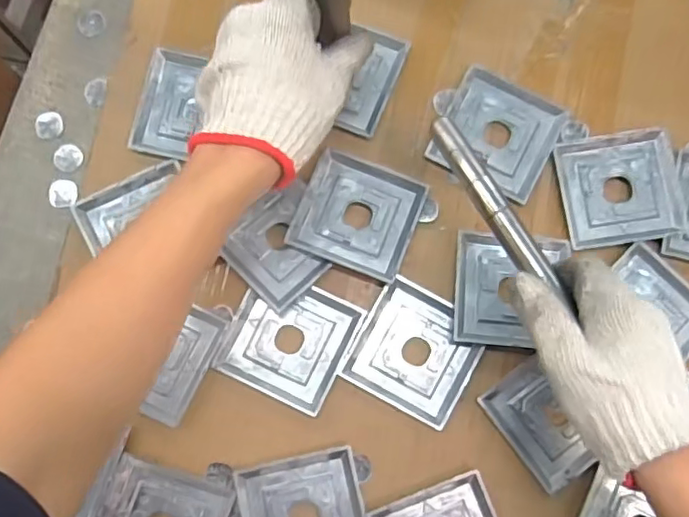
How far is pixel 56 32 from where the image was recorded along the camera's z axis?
516mm

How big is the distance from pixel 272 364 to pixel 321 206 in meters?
0.13

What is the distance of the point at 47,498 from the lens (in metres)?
0.26

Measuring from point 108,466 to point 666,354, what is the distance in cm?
38.3

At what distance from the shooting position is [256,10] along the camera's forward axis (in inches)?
14.74

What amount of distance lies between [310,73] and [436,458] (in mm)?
284

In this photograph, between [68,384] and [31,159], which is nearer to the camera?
[68,384]

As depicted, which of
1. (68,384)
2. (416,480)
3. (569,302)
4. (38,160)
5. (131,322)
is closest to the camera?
(68,384)

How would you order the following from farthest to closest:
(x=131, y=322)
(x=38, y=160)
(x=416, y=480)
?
(x=38, y=160) → (x=416, y=480) → (x=131, y=322)

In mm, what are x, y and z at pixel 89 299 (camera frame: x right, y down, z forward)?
(-130, 22, 299)

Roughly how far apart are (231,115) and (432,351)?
0.723 ft

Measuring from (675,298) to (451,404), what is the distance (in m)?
0.20

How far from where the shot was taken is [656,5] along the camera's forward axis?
1.671ft

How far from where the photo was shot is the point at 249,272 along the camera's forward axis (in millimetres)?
448

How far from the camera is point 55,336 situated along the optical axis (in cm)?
28.3

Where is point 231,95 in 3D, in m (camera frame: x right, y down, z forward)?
(-0.070, -0.100, 0.378)

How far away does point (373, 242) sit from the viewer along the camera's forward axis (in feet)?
1.50

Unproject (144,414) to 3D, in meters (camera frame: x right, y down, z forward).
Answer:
(-0.150, 0.118, 0.430)

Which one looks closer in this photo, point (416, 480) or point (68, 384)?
point (68, 384)

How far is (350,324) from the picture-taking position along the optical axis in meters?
0.45

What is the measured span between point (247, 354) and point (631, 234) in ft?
1.03

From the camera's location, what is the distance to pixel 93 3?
51.9 centimetres
